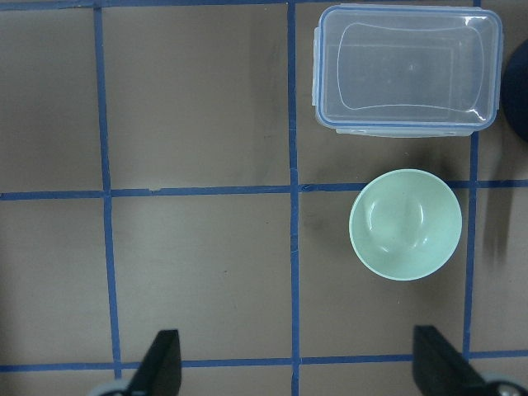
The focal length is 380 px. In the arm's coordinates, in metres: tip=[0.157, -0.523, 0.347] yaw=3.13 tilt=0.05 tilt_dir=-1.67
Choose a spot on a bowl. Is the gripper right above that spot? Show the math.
Bowl: at (406, 214)
Where the gripper would land: (274, 230)
Offset right in the picture ≈ 0.174 m
Offset up in the picture ≈ 0.018 m
Picture right, in the arm's axes = (cos(yaw), sin(yaw)) = (cos(3.13), sin(3.13)) = (-1.000, 0.012)
Picture up, in the arm's axes = (-sin(yaw), cos(yaw)) = (-0.012, -1.000)
Move = offset right · picture right + offset up · picture up = 0.174 · (-1.000, 0.012) + 0.018 · (-0.012, -1.000) = (-0.174, -0.016) m
New position = tip + move = (0.157, -0.523) + (-0.174, -0.016) = (-0.017, -0.539) m
Distance to move = √((-0.174)² + (-0.016)²) = 0.175 m
Lined up (within 0.02 m)? 0.175 ≥ 0.02, so no
